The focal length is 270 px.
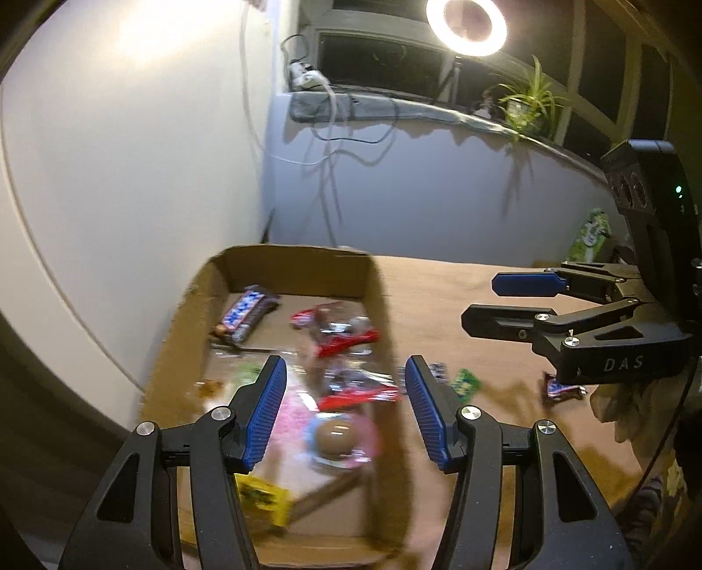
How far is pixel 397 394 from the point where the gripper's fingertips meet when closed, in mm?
55

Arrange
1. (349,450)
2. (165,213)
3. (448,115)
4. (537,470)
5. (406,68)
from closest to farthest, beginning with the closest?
(537,470)
(349,450)
(165,213)
(448,115)
(406,68)

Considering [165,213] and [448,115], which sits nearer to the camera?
[165,213]

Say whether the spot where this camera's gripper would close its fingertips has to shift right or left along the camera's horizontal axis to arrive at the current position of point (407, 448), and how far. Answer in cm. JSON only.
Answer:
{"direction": "right", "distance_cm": 3.7}

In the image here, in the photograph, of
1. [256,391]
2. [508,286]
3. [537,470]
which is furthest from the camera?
[508,286]

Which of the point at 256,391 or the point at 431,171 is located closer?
the point at 256,391

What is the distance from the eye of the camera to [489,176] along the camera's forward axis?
648mm

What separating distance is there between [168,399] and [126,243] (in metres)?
0.12

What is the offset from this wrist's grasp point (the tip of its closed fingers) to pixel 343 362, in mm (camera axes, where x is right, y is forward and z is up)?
(-2, 55, -14)

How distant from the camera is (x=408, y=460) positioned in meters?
0.13

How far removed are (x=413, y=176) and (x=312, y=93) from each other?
0.34m

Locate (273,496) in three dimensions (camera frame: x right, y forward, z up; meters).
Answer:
(-0.040, 0.116, -0.113)

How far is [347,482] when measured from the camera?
6.07 inches

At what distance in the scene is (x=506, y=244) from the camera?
2.645 feet

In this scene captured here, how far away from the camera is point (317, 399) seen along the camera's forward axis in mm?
168

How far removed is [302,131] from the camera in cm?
57.0

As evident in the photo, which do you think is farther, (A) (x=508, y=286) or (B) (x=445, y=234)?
(B) (x=445, y=234)

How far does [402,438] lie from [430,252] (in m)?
0.76

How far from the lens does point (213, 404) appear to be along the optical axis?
16.6cm

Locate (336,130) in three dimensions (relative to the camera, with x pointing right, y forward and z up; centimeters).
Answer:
(-2.5, 57.2, 39.3)

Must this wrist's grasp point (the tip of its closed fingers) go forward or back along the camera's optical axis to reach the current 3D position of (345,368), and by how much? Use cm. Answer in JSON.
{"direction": "forward", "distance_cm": 4.8}

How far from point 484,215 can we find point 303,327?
2.361 feet

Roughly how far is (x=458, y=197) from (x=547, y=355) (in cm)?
71.7

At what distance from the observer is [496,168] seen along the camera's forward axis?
0.63m

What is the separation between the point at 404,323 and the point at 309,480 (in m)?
0.19

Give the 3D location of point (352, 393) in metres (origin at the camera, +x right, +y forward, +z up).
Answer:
(0.004, 0.166, -0.065)

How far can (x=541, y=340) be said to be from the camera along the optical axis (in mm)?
98
